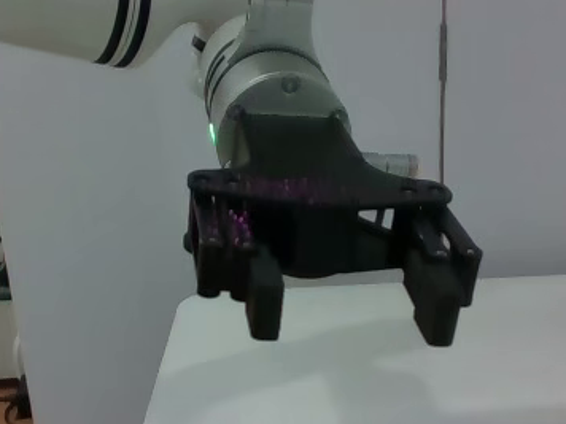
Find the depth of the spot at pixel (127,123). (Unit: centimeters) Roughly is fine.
Approx. 80 centimeters.
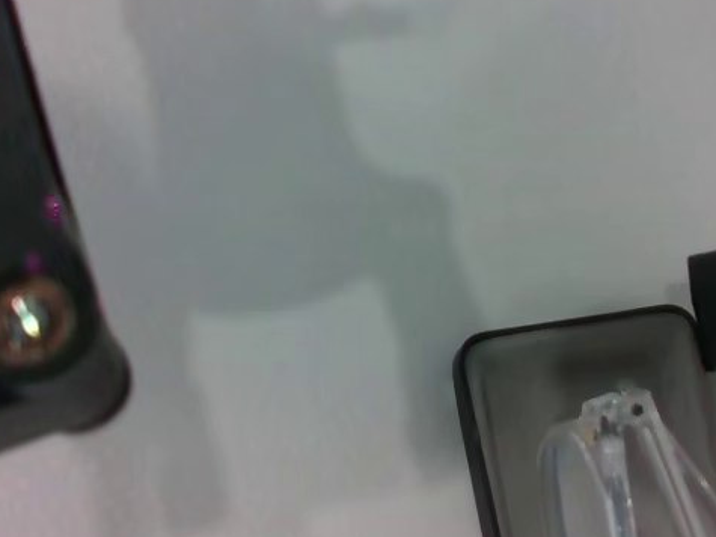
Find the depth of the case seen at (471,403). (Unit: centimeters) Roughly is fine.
Approx. 23 centimeters.
